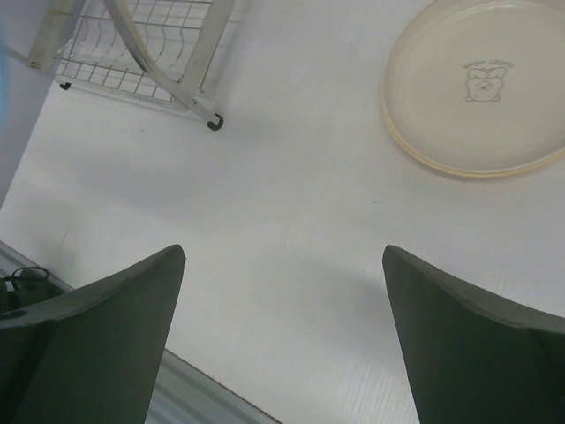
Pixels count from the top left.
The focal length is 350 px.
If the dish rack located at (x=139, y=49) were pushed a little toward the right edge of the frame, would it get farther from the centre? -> no
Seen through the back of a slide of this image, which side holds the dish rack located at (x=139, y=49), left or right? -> right
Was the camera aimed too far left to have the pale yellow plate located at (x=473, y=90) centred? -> yes
